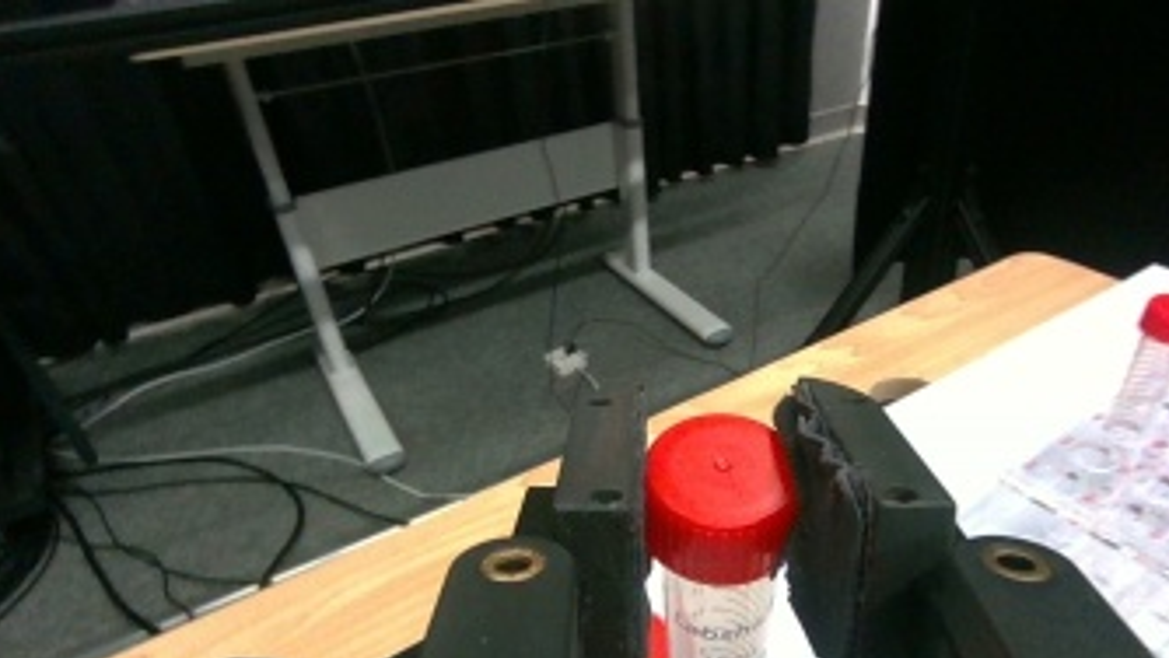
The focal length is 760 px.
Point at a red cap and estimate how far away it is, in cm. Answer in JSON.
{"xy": [722, 495], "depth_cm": 8.2}
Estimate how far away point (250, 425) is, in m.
1.543
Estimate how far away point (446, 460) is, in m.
1.413
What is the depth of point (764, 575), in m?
0.087
